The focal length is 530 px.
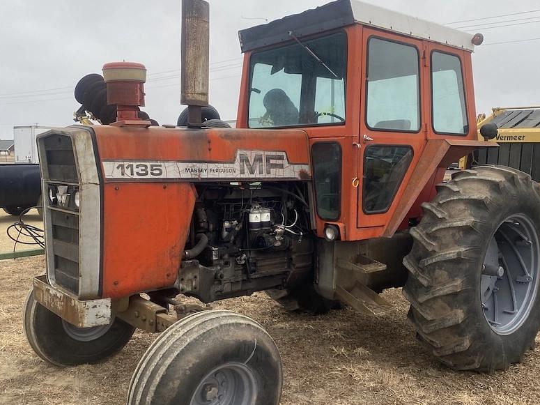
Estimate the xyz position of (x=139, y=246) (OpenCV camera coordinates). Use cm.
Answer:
(-73, 25, 300)

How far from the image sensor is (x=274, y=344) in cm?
292

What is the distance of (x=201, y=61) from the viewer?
9.36 ft

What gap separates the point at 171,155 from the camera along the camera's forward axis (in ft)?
10.1

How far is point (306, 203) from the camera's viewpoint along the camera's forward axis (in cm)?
381

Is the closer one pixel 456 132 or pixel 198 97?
pixel 198 97

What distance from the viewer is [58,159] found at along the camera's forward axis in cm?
308

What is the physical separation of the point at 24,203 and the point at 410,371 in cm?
1012

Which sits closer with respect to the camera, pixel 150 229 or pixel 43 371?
pixel 150 229

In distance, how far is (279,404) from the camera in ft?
10.7

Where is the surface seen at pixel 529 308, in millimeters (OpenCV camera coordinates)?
(2011, 819, 4061)

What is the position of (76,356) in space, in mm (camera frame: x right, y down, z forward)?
(-1387, 1107, 3867)

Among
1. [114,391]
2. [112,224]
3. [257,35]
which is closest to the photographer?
[112,224]

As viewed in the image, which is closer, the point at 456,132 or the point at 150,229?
the point at 150,229

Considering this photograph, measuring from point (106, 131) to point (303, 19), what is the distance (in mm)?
1715

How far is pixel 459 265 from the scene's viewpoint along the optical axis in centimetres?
346

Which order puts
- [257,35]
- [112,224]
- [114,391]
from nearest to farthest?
[112,224] < [114,391] < [257,35]

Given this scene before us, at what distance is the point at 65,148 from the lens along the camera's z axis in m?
2.96

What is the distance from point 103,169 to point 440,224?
7.15 feet

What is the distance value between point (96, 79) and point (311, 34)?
1.67 m

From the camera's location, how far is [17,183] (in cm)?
1119

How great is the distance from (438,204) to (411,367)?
1.23 metres

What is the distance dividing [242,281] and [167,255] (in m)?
0.76
